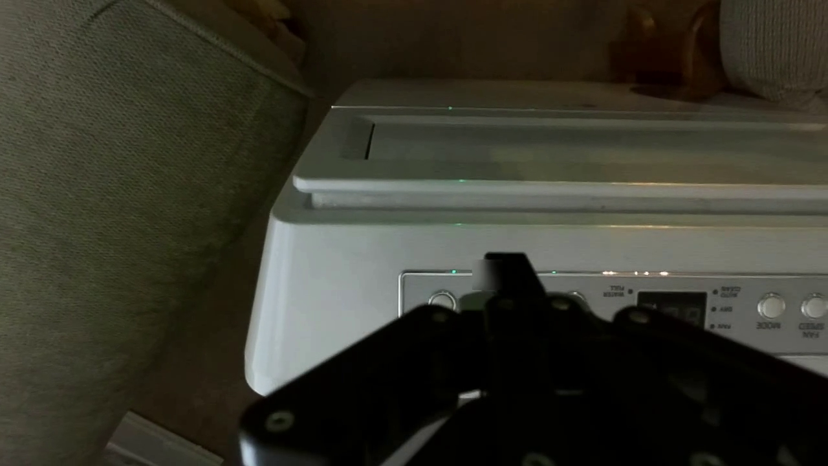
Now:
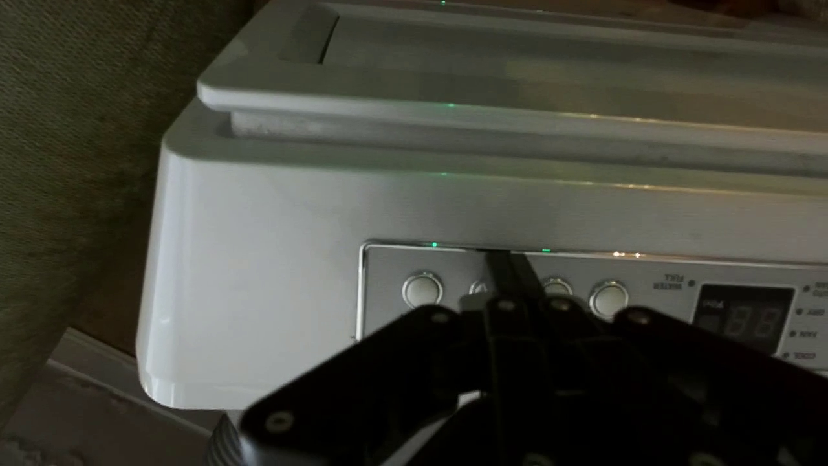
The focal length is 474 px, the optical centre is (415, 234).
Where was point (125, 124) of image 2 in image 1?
[216, 209]
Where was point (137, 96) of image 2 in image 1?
[227, 188]
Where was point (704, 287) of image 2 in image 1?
[639, 294]
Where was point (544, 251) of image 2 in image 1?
hidden
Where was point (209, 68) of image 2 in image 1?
[296, 166]
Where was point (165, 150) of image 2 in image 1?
[273, 218]
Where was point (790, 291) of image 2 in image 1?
[704, 294]
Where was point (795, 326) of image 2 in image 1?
[713, 320]
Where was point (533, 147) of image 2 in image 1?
[511, 205]
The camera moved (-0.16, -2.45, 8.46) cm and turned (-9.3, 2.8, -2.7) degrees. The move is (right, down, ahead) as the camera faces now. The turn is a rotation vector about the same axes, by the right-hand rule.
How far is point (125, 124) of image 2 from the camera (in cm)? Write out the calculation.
Match in image 1: (216, 209)
Lens distortion: small
With the camera's turn undone = (216, 209) rotated by (9.3, -2.8, 2.7) degrees = (186, 119)
Shift in x = 186 - 125 = 61 px
Pixels from centre = 186 - 415 = -229 px
Depth = (focal length * move right - pixels from centre * move ahead) / shift = (474 * (-0.16) - (-229) * 8.46) / 61 = (-75.84 - (-1937.34)) / 61 = 1861.5 / 61 = 30.5 cm
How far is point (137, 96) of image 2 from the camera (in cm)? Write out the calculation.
Match in image 1: (227, 188)
Lens distortion: small
With the camera's turn undone = (227, 188) rotated by (9.3, -2.8, 2.7) degrees = (198, 97)
Shift in x = 198 - 137 = 61 px
Pixels from centre = 198 - 415 = -217 px
Depth = (focal length * move right - pixels from centre * move ahead) / shift = (474 * (-0.16) - (-217) * 8.46) / 61 = (-75.84 - (-1835.82)) / 61 = 1759.98 / 61 = 28.9 cm
